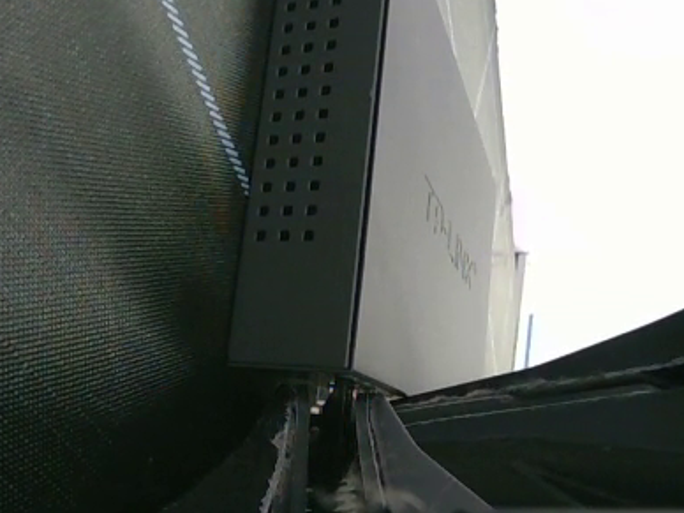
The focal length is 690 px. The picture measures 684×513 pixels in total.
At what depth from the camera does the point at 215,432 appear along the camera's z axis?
0.406ft

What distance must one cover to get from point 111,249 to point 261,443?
1.42 inches

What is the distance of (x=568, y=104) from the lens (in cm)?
58.8

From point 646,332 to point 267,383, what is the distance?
0.260ft

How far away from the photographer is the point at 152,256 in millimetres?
106

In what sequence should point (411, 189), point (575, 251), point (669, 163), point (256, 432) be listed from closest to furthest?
point (256, 432) < point (411, 189) < point (669, 163) < point (575, 251)

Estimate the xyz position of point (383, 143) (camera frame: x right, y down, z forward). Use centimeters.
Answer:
(0.8, -2.2, 13.8)

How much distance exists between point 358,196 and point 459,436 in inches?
1.99

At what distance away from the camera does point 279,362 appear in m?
0.124

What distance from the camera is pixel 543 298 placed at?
79.2 cm

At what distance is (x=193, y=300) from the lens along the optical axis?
117 millimetres

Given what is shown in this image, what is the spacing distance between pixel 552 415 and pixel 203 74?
0.091 m

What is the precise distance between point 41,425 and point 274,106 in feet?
0.258

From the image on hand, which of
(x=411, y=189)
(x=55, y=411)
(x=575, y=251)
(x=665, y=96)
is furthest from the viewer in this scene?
(x=575, y=251)

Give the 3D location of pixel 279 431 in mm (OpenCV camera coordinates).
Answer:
(-10, 28, 109)

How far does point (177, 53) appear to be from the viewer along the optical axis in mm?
113

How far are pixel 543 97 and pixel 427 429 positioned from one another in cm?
49.9

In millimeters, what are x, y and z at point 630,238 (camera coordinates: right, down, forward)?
(288, -17, 691)

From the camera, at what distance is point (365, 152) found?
5.19 inches

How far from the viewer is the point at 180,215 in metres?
0.114

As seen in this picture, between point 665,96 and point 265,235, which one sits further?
point 665,96

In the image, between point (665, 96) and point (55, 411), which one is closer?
point (55, 411)

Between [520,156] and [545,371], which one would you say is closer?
[545,371]
